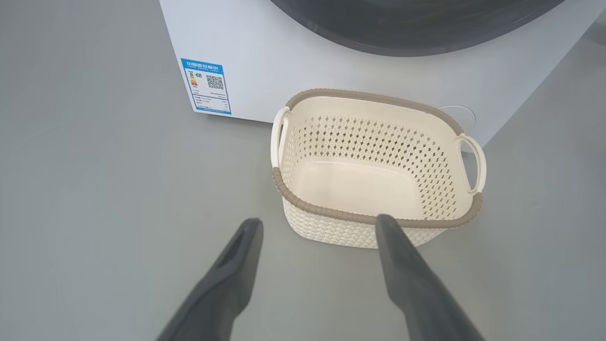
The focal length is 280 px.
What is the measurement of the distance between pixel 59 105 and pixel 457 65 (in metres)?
0.697

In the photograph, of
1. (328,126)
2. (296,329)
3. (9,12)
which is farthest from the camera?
(9,12)

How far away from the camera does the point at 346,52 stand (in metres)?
0.410

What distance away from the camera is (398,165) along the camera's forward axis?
1.731ft

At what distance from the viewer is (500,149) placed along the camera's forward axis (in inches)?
23.31

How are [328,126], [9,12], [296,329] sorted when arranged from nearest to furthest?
[296,329], [328,126], [9,12]

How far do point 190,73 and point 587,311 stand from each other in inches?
29.05

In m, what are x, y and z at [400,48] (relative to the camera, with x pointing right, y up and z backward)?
(0.121, 0.152, -0.346)

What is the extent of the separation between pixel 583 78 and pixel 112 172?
1.287 m

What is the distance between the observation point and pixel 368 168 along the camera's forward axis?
0.534m

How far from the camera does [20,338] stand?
338 mm

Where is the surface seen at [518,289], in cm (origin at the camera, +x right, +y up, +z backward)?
(33.6, -18.6, -41.1)

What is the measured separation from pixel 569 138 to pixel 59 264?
103.0 centimetres

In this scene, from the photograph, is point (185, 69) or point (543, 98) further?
point (543, 98)

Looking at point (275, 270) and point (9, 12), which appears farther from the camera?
point (9, 12)

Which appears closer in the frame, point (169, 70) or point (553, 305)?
point (553, 305)

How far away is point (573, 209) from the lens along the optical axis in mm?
513

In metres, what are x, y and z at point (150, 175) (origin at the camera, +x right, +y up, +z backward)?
(-0.247, -0.009, -0.482)

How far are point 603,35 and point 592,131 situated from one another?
27.92 inches

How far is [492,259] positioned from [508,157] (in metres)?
0.263

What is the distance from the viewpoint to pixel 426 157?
483mm

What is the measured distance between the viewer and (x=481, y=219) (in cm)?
48.1

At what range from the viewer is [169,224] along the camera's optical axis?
43.6 cm
